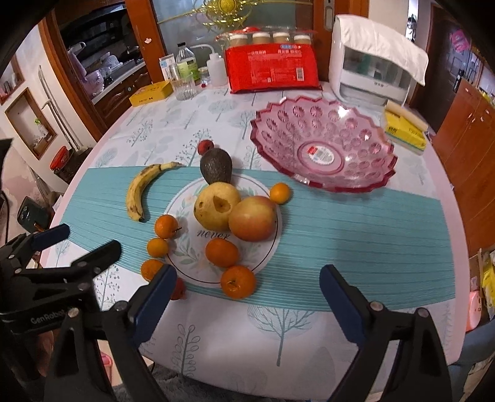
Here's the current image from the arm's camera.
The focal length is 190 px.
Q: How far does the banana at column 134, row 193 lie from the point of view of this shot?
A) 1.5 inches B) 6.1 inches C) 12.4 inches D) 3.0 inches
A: C) 12.4 inches
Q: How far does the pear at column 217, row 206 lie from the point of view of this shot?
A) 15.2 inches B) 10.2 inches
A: B) 10.2 inches
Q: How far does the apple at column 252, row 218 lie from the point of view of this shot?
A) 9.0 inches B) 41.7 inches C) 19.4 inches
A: A) 9.0 inches
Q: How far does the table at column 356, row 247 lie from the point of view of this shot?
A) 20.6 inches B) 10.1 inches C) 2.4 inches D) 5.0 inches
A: B) 10.1 inches
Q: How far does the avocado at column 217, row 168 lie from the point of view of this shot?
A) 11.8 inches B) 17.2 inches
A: A) 11.8 inches
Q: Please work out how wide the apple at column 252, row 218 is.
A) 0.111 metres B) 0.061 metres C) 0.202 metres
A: B) 0.061 metres
